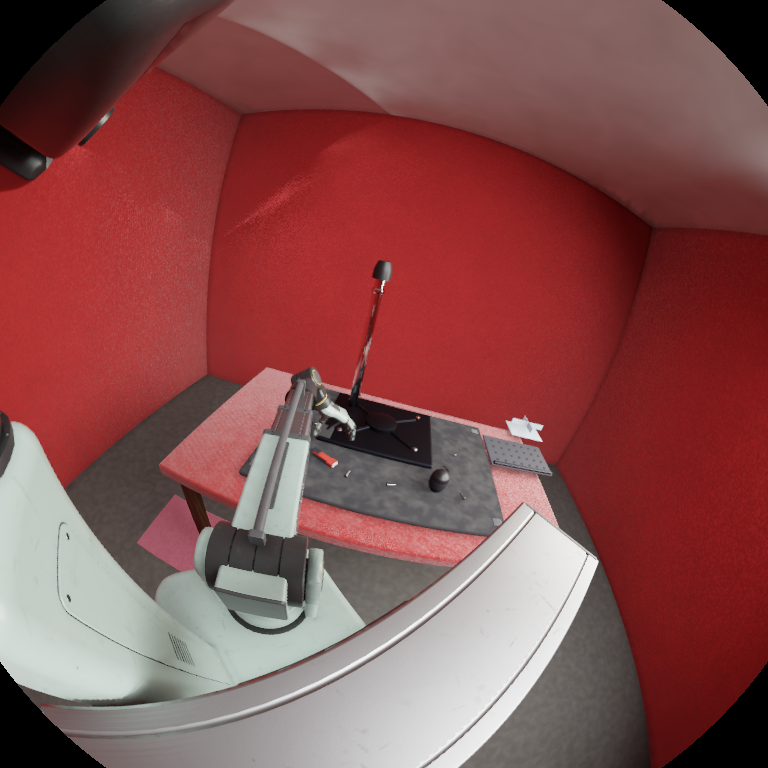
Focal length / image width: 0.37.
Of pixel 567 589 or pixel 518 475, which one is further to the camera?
pixel 518 475

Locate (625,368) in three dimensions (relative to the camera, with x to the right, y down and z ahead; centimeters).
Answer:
(208.6, -13.4, 184.8)

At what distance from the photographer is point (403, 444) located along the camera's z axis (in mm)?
1168

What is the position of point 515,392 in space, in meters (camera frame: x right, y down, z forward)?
(1.145, 0.074, 2.309)

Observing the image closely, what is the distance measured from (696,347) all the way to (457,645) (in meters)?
2.318

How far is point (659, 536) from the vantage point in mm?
1035

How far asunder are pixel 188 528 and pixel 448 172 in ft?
9.320

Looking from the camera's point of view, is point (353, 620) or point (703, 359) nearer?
point (353, 620)

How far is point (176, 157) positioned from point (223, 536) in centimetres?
235.5

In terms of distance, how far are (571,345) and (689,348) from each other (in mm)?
1054

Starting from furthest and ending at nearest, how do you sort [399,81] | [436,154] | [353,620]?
1. [436,154]
2. [399,81]
3. [353,620]

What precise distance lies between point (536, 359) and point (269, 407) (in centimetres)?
205.4

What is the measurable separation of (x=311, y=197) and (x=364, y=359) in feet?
5.026

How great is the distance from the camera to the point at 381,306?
214.5cm

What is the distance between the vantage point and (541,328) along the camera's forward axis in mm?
2051

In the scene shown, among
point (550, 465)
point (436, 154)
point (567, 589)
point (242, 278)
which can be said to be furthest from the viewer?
point (550, 465)

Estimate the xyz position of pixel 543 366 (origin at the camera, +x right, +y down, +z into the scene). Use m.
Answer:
(1.362, -0.149, 2.179)

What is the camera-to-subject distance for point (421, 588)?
125.1 centimetres

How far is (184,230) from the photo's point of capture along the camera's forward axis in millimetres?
1628

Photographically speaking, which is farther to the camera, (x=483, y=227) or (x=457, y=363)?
(x=457, y=363)

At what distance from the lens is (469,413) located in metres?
2.443

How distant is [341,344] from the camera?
2.311m

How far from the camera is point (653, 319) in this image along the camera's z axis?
154.3cm
